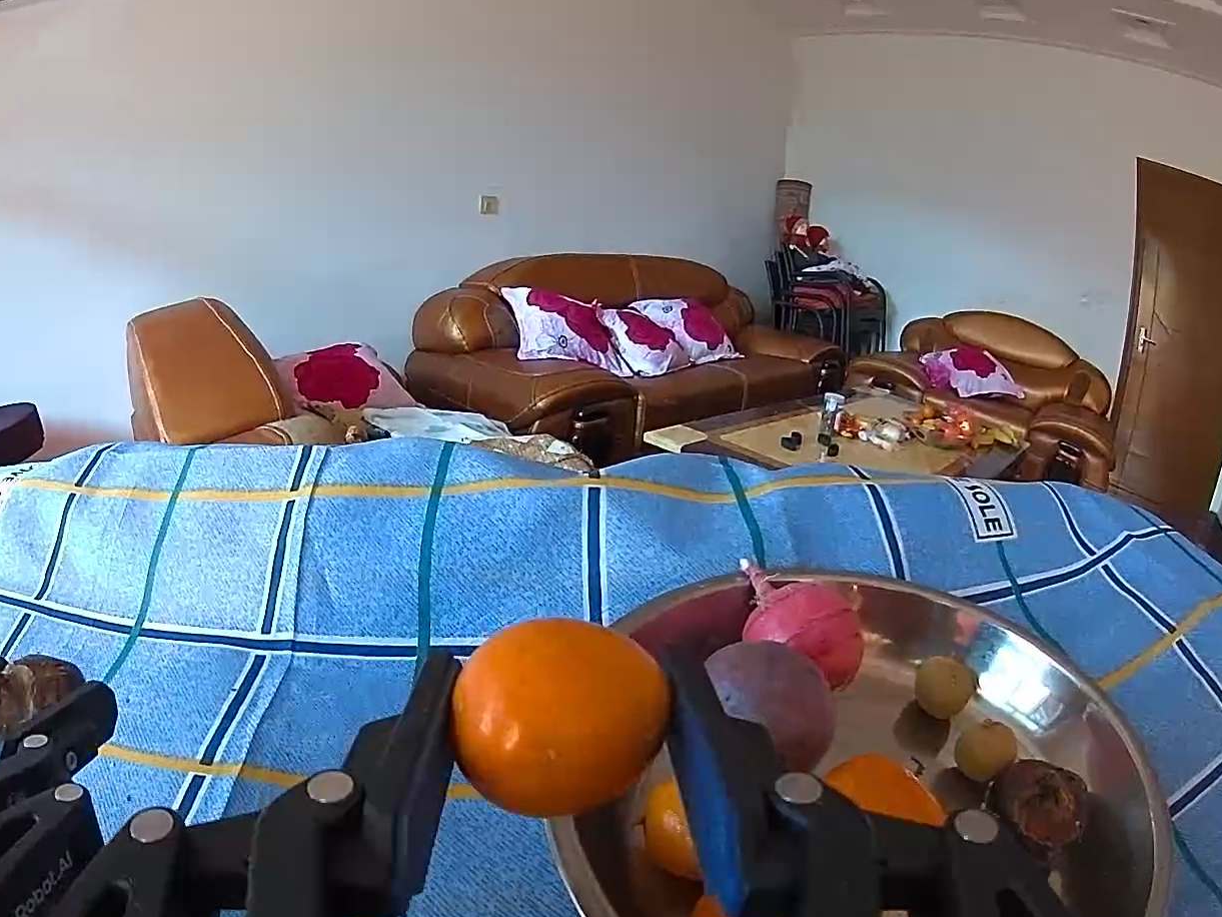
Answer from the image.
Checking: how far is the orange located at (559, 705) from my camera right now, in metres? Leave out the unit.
0.094
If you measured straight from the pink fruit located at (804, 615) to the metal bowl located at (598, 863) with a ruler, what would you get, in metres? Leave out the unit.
0.126
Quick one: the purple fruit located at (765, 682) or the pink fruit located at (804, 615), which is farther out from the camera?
pink fruit
